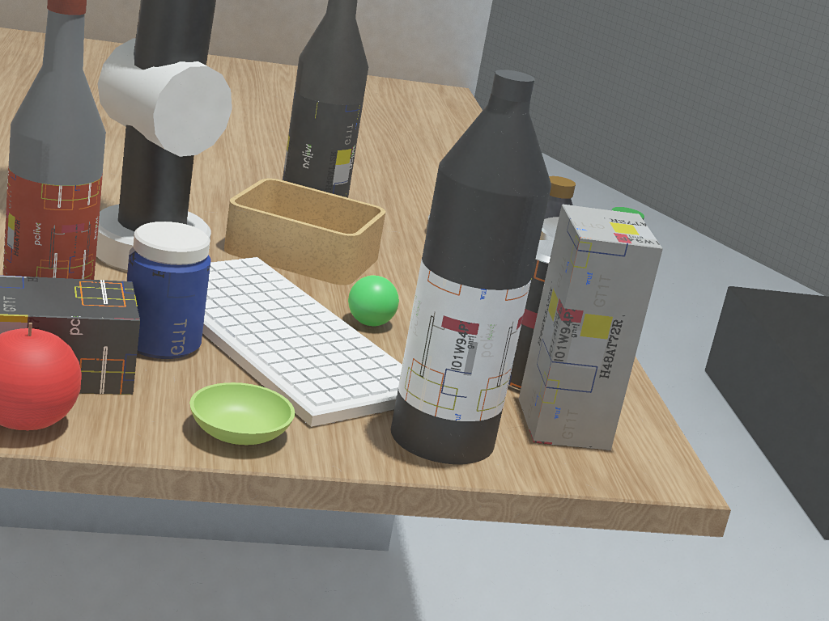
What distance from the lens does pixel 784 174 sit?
437.9 centimetres

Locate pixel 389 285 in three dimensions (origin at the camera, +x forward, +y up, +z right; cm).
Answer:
(131.2, 2.4, -2.4)

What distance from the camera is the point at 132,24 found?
2.13 meters

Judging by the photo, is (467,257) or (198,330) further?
(198,330)

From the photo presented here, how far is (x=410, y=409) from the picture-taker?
1107mm

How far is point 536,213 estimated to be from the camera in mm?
1039

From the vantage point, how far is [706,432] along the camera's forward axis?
3297mm

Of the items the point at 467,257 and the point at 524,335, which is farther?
the point at 524,335

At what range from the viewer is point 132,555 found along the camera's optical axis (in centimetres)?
245.9

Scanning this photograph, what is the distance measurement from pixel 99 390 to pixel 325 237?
35.1 centimetres

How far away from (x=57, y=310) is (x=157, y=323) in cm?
10.6

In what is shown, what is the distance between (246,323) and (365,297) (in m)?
0.12

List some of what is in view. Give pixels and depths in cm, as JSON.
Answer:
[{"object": "bottle", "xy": [56, 161], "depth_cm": 110.4}, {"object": "ball", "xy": [373, 300], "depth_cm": 130.0}]

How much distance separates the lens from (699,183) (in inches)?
183.34

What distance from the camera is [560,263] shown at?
1144mm

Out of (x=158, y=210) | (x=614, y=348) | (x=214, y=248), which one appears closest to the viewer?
(x=614, y=348)

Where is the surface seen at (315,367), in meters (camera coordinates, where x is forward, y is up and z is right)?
(1.195, -0.050, -0.086)

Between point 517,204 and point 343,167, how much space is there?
1.690ft
